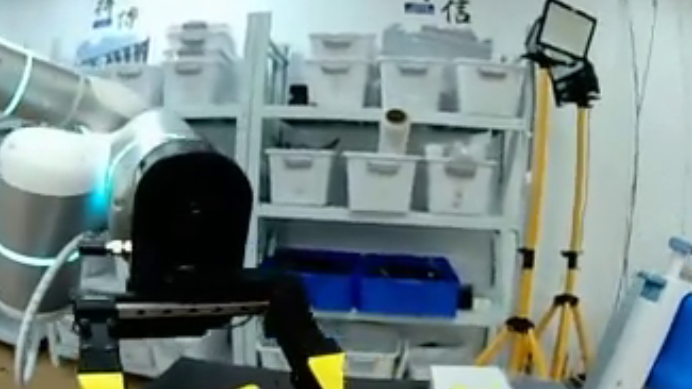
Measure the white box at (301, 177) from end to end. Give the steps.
Real span ~ 24.4 cm
Edges: (271, 177), (328, 177)
Span in pixels = 328 - 271 = 57 px
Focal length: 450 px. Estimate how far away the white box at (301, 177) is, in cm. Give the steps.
Depth = focal length * real span / span in pixels = 450 * 24.4 / 57 = 192.6 cm
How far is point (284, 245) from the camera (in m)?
2.441
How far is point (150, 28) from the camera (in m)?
2.345
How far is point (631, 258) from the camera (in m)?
2.288
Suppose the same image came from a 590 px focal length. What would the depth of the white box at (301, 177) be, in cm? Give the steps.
Depth = focal length * real span / span in pixels = 590 * 24.4 / 57 = 252.6 cm
